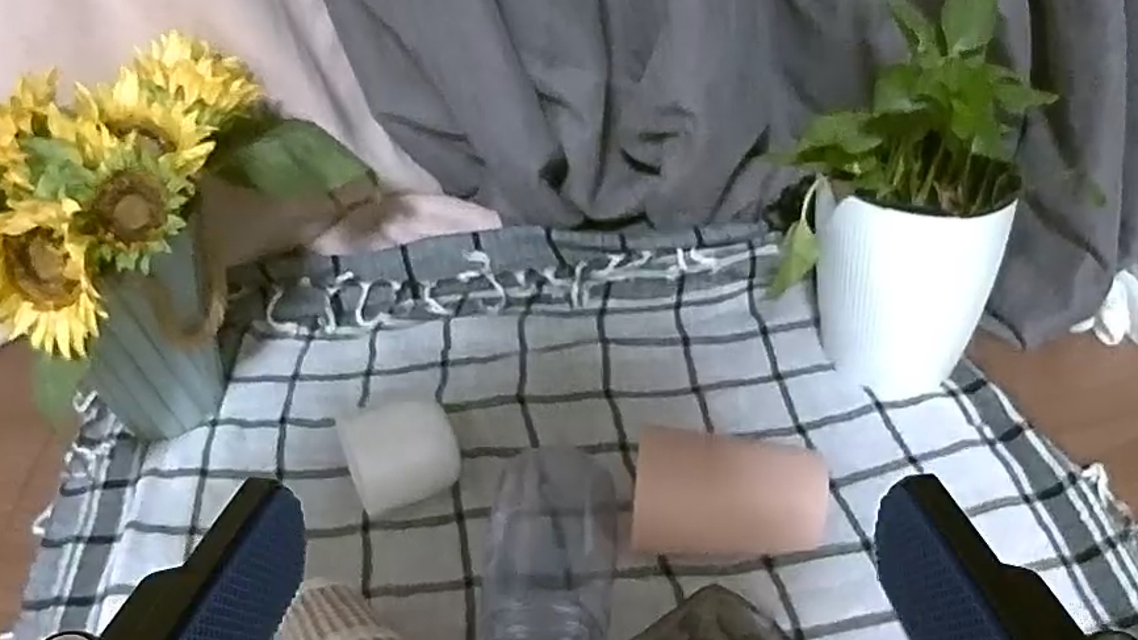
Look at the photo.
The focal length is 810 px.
The camera is separated from the white cup at (397, 457) by 46.7 centimetres.
The width across the white cup at (397, 457) works out to 6.9 centimetres.
